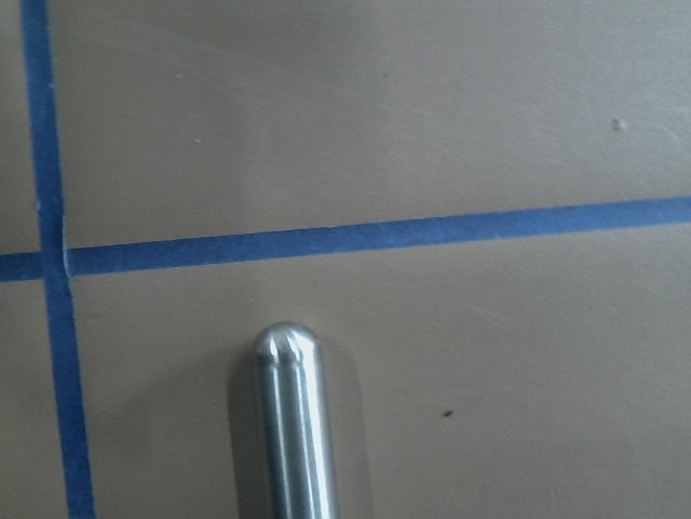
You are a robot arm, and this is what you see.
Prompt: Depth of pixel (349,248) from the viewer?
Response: 18.1 centimetres

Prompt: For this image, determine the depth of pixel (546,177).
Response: 18.1 centimetres

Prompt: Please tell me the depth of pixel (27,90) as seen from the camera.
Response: 17.8 centimetres

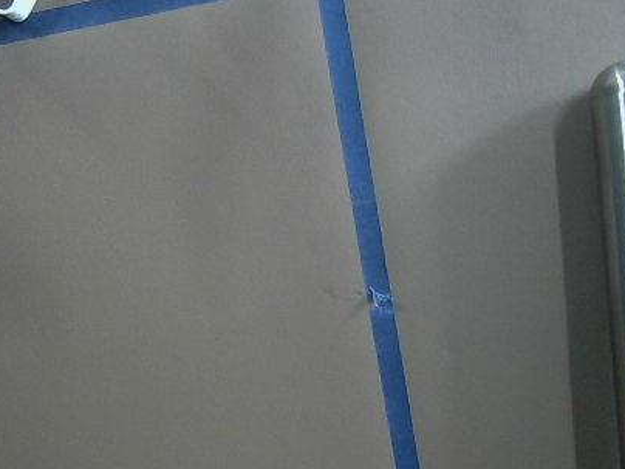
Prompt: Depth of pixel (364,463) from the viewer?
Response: 29.9 centimetres

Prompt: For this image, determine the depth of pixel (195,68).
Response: 28.8 centimetres

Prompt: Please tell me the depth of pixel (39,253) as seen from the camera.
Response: 29.3 centimetres

